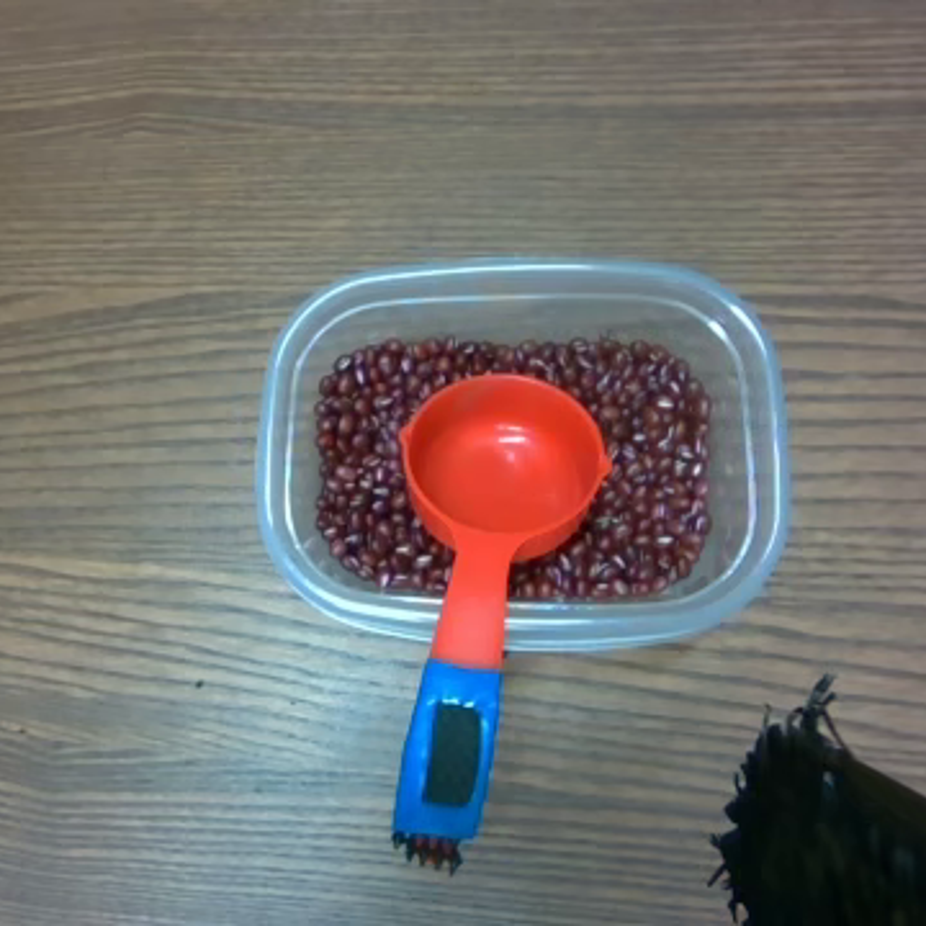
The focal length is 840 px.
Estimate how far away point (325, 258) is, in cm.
36.5
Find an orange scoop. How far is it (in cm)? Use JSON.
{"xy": [508, 464], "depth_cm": 29.5}
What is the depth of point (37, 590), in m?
0.352
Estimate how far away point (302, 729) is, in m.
0.322
